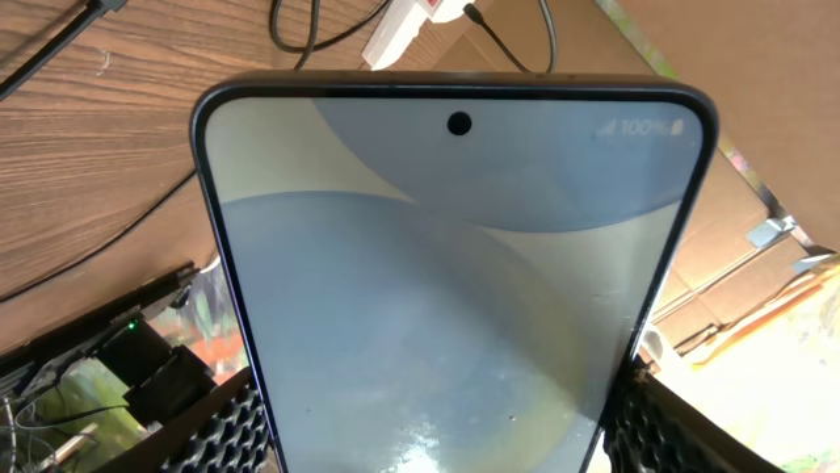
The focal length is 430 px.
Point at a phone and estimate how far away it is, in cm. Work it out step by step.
Location: (450, 209)
Opposite edges: (227, 272), (666, 272)
Size in pixels = 666 - 227 = 439 px
Physical size ≈ 7.3 cm
Distance = focal length × physical size / size in pixels = 430 × 7.3 / 439 = 7.2 cm
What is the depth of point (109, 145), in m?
0.27
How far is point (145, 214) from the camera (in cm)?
39.6
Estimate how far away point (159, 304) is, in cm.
57.5
